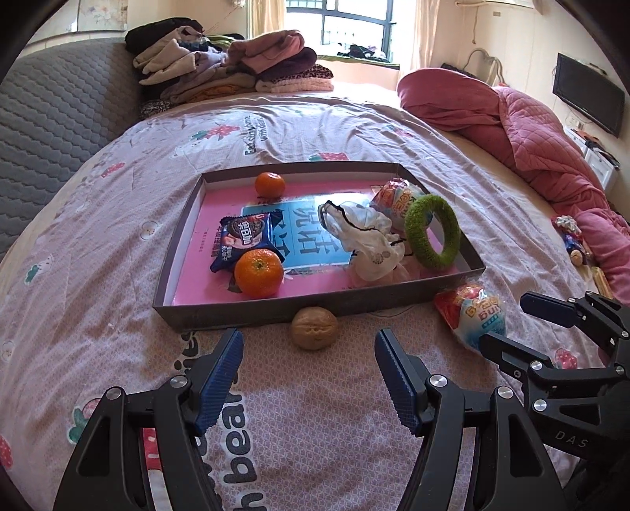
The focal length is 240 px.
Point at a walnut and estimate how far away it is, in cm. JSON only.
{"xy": [314, 328], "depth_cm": 16.3}
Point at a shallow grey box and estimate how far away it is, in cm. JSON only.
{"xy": [315, 306], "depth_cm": 17.9}
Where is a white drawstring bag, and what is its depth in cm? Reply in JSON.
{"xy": [366, 240], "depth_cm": 17.0}
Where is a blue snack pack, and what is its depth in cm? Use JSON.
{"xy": [244, 236], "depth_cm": 22.1}
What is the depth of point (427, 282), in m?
0.18
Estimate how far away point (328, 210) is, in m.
0.18
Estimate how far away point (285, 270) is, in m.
0.23
